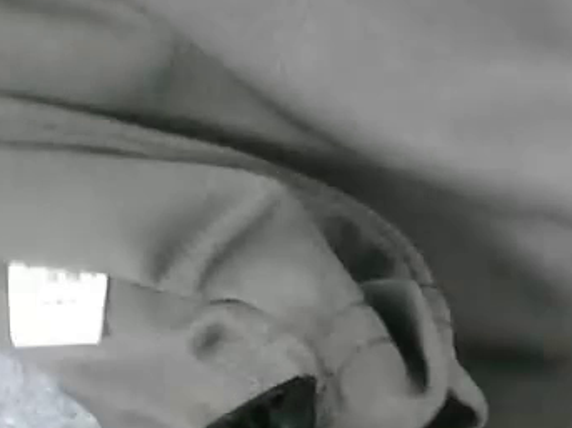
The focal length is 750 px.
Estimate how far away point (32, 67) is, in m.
0.139
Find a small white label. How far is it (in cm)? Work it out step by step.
Pixel: (59, 305)
Endpoints: (9, 305), (105, 305)
Size in pixels = 105 − 9 = 96 px
Real size ≈ 2.0 cm
Depth = focal length × real size / size in pixels = 750 × 2.0 / 96 = 15.6 cm
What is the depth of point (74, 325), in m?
0.156
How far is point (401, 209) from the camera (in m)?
0.150
